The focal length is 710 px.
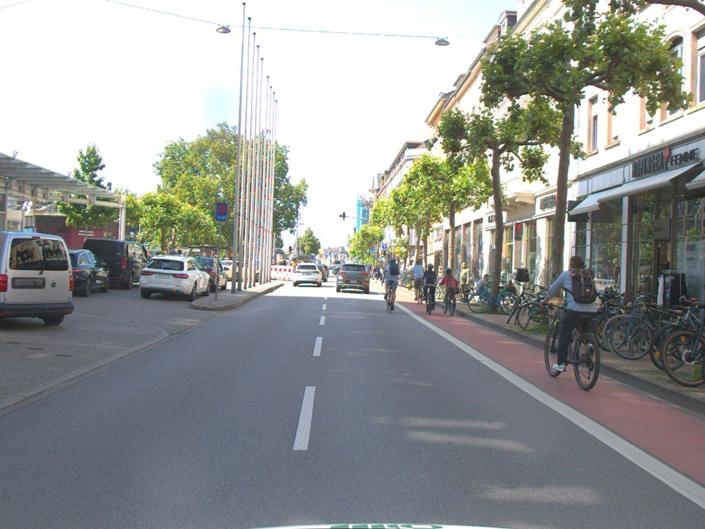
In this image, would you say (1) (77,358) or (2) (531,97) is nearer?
(1) (77,358)

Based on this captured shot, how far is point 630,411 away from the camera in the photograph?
8206mm

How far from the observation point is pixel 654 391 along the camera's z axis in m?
9.77

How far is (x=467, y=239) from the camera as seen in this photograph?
5408 centimetres

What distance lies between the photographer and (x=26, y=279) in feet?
43.9

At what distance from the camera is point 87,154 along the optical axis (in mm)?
39990

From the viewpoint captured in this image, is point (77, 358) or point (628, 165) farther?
point (628, 165)

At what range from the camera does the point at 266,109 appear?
41480 millimetres

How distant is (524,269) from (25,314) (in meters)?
27.0

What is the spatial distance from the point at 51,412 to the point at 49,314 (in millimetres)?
6879

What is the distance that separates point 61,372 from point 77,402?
2070mm

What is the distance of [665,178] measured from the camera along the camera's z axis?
20.9 metres

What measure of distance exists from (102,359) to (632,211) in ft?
63.4

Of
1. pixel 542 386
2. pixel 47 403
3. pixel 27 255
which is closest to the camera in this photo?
pixel 47 403

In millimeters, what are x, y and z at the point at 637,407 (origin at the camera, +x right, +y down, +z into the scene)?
(3431, 1634, 8584)

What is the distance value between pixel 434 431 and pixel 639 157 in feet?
65.0

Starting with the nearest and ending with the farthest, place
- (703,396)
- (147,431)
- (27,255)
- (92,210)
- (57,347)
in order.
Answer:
(147,431) < (703,396) < (57,347) < (27,255) < (92,210)

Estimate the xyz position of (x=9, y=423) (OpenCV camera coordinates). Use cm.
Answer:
(-328, 145, 679)

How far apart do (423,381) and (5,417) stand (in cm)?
517

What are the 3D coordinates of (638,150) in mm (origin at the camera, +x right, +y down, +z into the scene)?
(9724, -3708, 24220)

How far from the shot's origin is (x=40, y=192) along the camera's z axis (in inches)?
1302

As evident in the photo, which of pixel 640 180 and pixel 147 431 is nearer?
pixel 147 431

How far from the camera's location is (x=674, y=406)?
879cm
